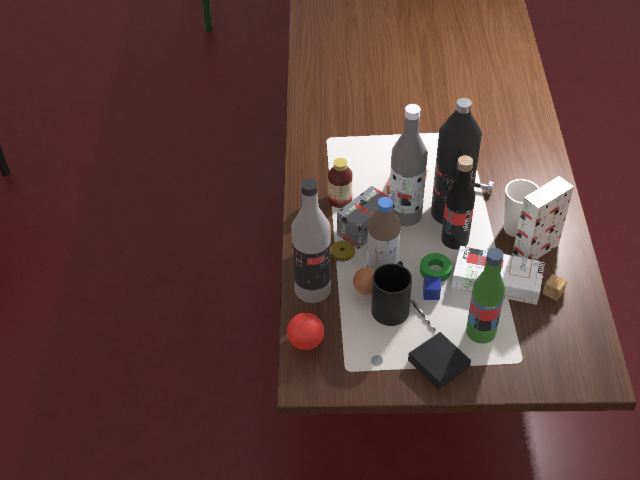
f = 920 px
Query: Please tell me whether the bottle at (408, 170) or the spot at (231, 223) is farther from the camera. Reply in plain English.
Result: The spot at (231, 223) is further.
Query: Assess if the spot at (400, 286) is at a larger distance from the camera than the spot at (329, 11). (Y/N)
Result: N.
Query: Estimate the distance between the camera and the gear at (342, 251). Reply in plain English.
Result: Depth: 197 centimetres.
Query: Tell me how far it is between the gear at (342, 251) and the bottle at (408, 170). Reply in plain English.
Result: The distance is about 23 centimetres.
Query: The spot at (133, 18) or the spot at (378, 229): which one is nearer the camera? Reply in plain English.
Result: The spot at (378, 229) is closer to the camera.
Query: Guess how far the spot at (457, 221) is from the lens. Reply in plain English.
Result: 192 centimetres, roughly.
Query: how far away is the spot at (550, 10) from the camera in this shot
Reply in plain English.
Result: 368 centimetres from the camera.
